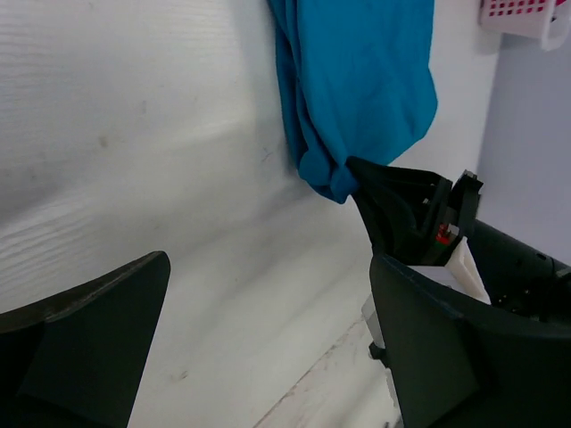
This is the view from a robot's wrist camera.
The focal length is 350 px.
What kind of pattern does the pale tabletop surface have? Faint wood-like grain
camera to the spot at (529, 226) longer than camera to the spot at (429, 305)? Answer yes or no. Yes.
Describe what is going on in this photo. A black robotic gripper, seen on the right, is at the edge of a piece of teal fabric lying on a pale surface. Two dark fingers of the camera's own gripper frame the bottom of the view. Part of a pink and white object with holes shows in the top right corner.
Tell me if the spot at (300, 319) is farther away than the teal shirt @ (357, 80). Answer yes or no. Yes.
